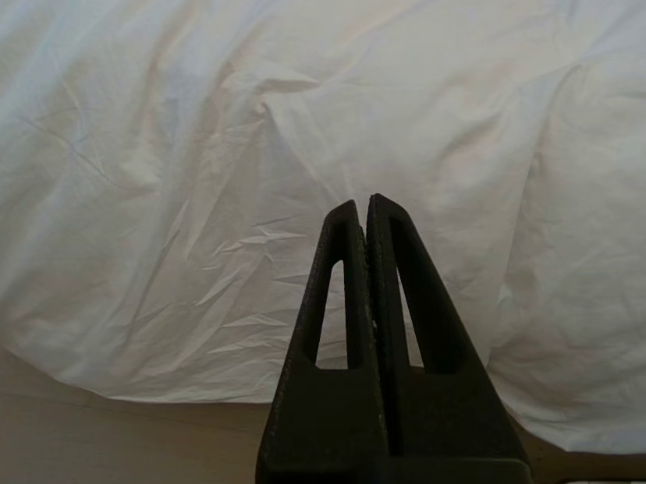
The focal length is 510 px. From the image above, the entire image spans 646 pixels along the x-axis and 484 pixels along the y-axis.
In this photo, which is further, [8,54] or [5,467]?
[5,467]

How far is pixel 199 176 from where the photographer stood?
47.0 cm

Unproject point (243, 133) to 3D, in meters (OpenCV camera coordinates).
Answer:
(-0.070, -0.096, 0.450)

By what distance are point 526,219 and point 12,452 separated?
0.892m

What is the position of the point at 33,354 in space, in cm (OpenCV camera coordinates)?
(-35.8, 14.0, 62.6)

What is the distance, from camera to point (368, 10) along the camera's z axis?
1.506ft

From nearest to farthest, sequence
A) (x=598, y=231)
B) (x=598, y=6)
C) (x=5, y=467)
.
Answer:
1. (x=598, y=231)
2. (x=598, y=6)
3. (x=5, y=467)

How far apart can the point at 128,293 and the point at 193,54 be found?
0.244 m

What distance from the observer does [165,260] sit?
0.495m

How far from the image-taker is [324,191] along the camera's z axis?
0.432 m

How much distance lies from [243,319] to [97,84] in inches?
10.48

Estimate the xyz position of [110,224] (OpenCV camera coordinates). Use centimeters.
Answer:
(-21.0, -1.7, 50.0)

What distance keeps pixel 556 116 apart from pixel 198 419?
0.720 meters

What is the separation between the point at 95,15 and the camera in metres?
0.480

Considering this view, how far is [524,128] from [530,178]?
4.1 centimetres

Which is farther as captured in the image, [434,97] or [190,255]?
[190,255]

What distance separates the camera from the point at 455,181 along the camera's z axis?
0.406m

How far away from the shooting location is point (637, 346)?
41.0cm

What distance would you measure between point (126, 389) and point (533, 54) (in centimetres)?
52.8

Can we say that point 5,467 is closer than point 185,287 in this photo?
No

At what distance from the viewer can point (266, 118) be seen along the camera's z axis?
44.1 centimetres

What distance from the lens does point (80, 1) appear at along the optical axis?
1.596ft

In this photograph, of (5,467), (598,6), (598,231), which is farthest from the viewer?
(5,467)
